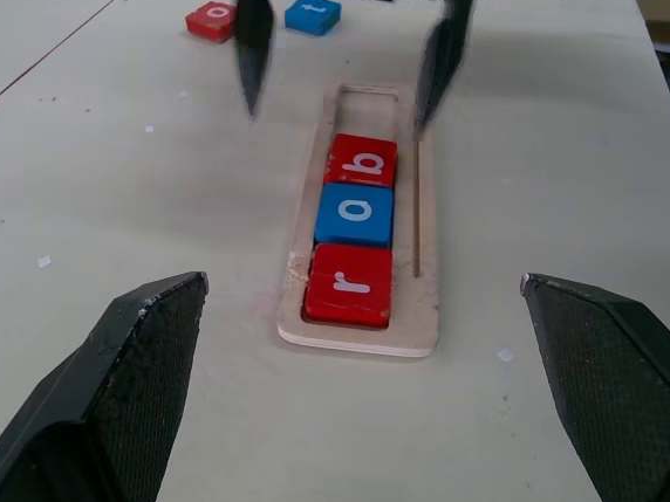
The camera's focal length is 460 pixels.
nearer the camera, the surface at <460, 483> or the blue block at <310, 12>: surface at <460, 483>
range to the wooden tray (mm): 168
